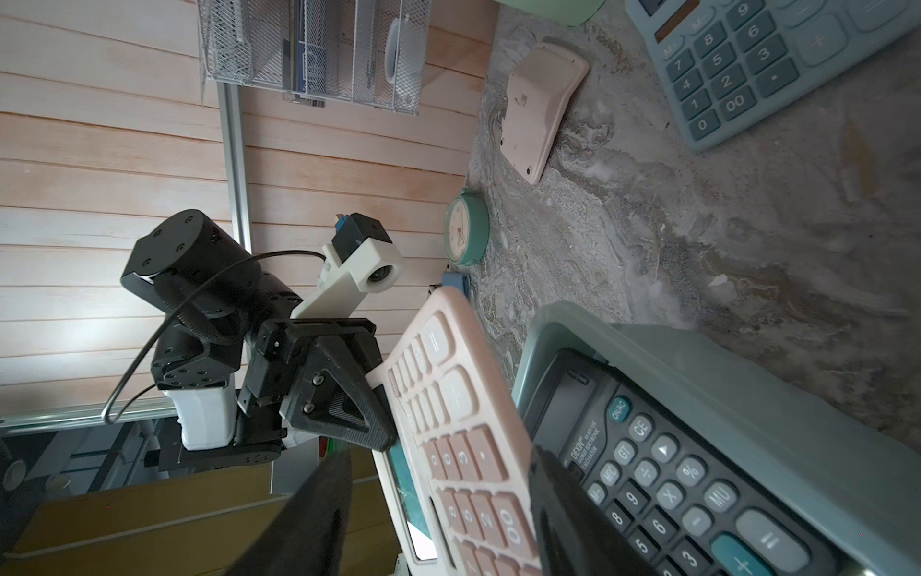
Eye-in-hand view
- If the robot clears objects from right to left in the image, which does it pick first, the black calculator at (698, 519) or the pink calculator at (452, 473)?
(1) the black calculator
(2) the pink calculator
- 1
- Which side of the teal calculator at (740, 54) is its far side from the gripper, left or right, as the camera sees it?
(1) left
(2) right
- 2
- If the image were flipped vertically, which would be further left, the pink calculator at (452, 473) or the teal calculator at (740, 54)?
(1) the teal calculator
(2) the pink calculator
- 2
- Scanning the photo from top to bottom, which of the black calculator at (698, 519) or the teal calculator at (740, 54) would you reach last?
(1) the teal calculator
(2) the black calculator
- 2
